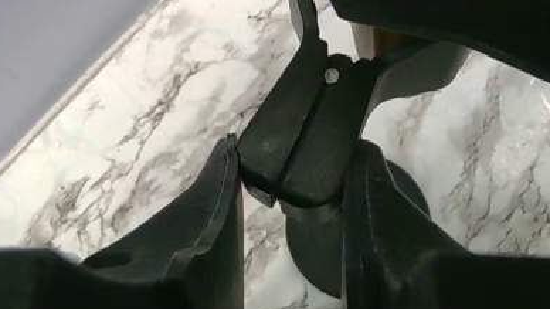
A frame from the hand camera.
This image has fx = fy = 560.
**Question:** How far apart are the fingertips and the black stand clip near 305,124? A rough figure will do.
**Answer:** The fingertips are 2 centimetres from the black stand clip near 305,124.

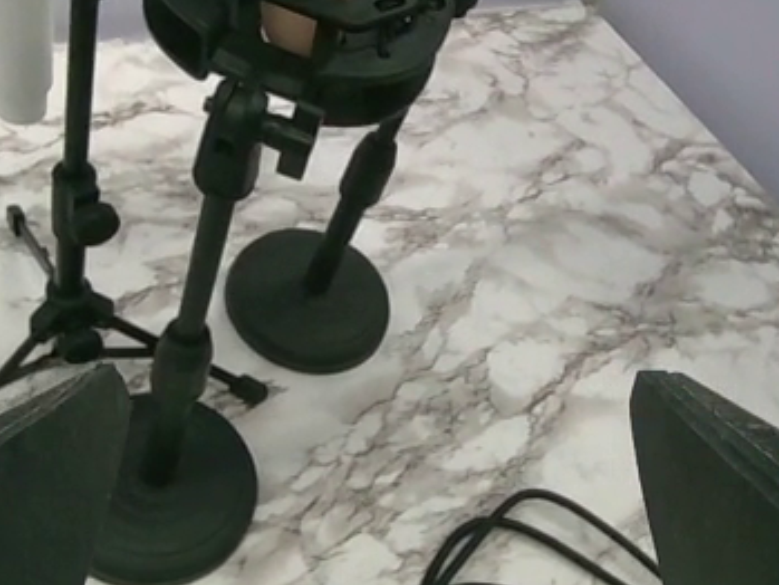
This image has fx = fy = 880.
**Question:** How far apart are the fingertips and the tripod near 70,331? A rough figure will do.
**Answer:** The fingertips are 35 centimetres from the tripod near 70,331.

